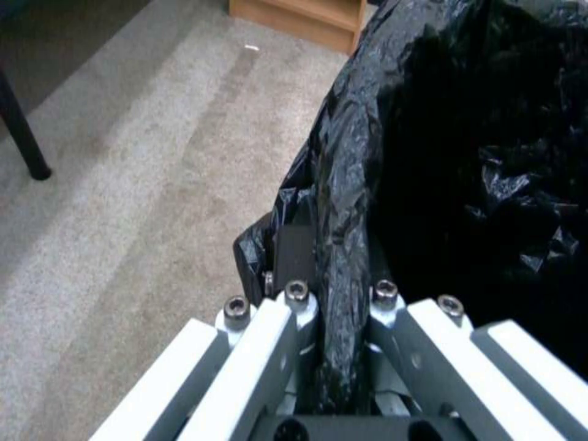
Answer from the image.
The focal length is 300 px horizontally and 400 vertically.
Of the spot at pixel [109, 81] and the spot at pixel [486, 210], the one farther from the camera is the spot at pixel [109, 81].
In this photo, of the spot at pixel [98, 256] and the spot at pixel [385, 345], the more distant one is the spot at pixel [98, 256].
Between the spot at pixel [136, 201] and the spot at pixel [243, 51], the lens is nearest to the spot at pixel [136, 201].
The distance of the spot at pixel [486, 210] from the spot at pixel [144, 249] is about 18 in.
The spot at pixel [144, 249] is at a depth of 18 in.
